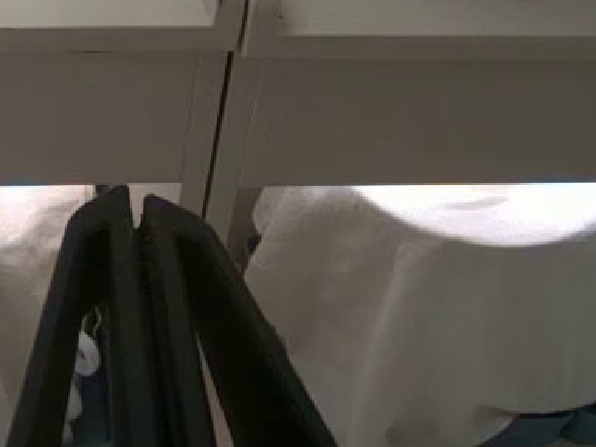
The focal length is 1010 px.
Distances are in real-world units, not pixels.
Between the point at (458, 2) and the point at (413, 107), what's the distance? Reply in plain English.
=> Just about 0.057 m.
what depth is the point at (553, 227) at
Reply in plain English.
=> Roughly 0.856 m.
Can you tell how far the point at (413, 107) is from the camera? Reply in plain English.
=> That's 0.561 m.
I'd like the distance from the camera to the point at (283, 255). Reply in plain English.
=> 0.887 m.
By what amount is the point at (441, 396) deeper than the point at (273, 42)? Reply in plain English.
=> The point at (441, 396) is 0.386 m farther back.
